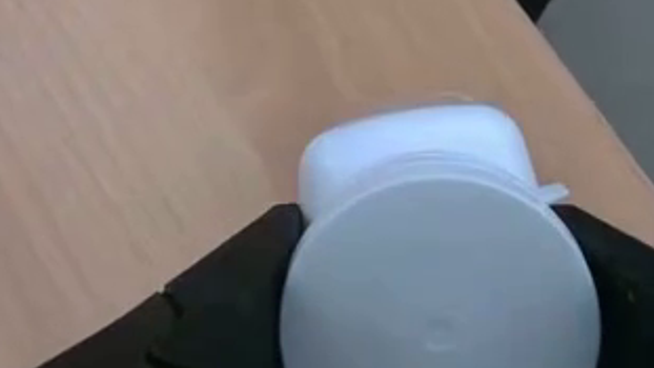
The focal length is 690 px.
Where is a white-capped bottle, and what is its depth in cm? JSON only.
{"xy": [440, 310], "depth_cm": 8.3}
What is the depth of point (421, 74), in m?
0.191
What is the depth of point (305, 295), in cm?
8.3
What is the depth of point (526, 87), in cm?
18.9
